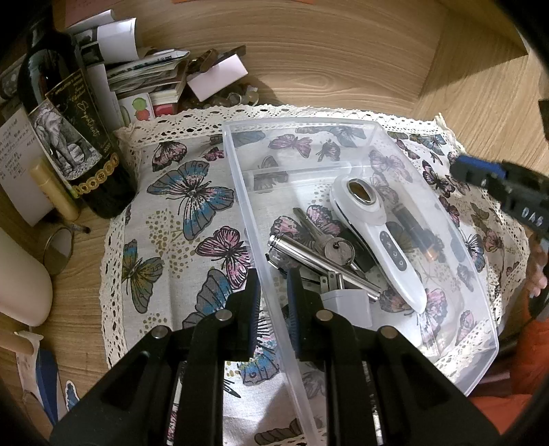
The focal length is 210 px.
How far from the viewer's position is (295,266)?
173 millimetres

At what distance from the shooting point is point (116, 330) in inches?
4.82

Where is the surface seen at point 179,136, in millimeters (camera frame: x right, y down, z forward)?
(-115, -103, 222)

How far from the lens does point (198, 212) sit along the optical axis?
0.637 ft

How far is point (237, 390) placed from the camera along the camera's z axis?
11.5 cm

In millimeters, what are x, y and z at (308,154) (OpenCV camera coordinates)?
(34, -68, 206)

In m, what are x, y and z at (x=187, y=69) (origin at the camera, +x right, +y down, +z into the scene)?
(-0.107, -0.186, 0.193)

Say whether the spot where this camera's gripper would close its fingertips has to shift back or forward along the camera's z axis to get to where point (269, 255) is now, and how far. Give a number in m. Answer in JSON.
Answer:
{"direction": "forward", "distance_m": 0.045}

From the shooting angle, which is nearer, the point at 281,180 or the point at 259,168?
the point at 259,168

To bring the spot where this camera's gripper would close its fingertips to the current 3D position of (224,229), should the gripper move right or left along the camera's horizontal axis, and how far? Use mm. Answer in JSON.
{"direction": "left", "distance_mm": 46}

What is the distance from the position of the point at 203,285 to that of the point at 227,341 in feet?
0.326

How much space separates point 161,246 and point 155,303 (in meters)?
0.054

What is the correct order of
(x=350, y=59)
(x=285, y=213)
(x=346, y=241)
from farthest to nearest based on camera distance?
1. (x=350, y=59)
2. (x=285, y=213)
3. (x=346, y=241)

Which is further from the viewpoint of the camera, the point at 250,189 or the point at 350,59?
the point at 350,59

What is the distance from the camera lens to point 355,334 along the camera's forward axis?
6.5cm

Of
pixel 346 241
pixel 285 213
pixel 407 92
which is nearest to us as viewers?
pixel 346 241

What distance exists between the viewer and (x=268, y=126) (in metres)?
0.166

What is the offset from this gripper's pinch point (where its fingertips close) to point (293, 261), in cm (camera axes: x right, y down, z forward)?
(1.6, -0.1, 4.3)

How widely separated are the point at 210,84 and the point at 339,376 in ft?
0.957

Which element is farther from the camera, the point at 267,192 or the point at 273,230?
the point at 267,192

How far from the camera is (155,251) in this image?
0.169 meters

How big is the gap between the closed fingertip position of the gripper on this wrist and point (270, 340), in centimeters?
5.6

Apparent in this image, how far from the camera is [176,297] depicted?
0.491 ft

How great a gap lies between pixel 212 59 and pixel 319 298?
0.268 meters

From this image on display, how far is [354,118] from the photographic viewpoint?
12.16 inches

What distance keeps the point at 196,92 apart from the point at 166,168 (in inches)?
4.07

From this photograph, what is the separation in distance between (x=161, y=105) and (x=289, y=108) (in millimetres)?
167
